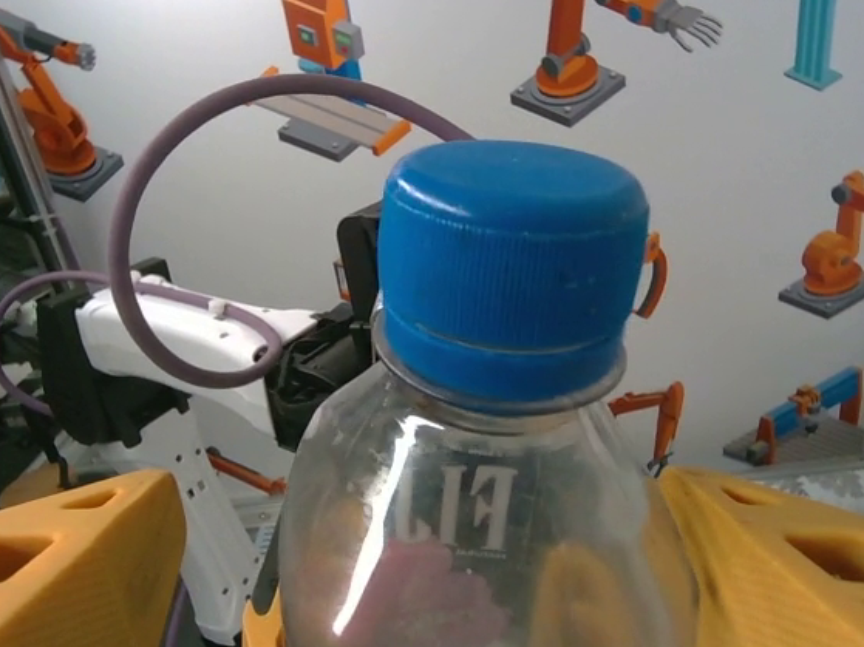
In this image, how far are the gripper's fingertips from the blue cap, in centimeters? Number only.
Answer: 4.2
